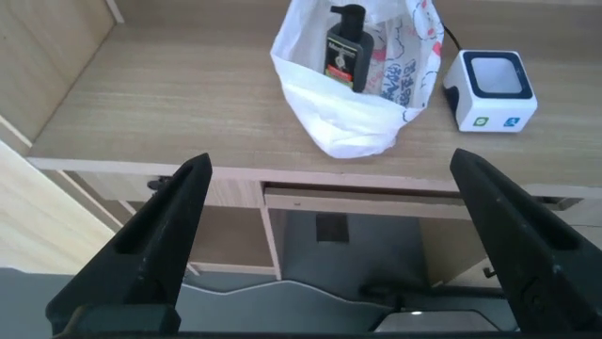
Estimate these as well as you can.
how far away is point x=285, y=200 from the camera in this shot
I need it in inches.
20.5 in
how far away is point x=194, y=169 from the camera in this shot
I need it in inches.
4.6 in
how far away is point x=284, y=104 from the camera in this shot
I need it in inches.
19.0 in
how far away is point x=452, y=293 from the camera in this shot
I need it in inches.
39.0 in
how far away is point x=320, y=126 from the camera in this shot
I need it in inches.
15.8 in
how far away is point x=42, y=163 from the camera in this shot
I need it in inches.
17.1 in
